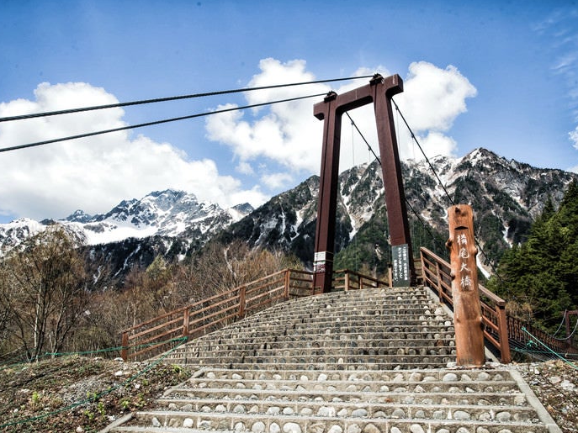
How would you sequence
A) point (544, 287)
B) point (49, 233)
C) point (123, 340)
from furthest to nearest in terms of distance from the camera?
point (544, 287), point (49, 233), point (123, 340)

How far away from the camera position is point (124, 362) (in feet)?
22.8

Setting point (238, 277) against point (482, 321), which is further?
point (238, 277)

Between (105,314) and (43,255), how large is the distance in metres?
11.6

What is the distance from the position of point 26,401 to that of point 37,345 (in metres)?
11.9

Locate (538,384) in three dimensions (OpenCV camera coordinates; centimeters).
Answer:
(278, 187, 395)

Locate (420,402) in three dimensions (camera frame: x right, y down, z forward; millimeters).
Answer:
(1466, 2073, 4007)

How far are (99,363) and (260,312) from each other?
14.1 ft

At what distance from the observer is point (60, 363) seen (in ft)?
23.0

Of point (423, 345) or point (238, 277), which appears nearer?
point (423, 345)

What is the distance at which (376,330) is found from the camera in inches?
271

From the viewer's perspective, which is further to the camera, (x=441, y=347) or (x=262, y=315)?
(x=262, y=315)

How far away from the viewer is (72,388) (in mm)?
5665

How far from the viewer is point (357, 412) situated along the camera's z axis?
3.83 metres

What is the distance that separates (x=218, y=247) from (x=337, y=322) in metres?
21.2

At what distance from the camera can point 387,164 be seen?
12.9 metres

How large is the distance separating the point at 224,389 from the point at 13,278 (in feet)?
49.4

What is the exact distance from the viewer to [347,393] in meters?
4.39

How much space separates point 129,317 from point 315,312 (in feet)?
68.8

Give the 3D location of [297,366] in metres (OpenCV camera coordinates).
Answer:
(0.15, 2.49, 6.04)

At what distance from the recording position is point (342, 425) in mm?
3608

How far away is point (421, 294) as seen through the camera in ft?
28.7

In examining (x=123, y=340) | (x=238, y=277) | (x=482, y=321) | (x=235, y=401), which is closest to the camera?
(x=235, y=401)
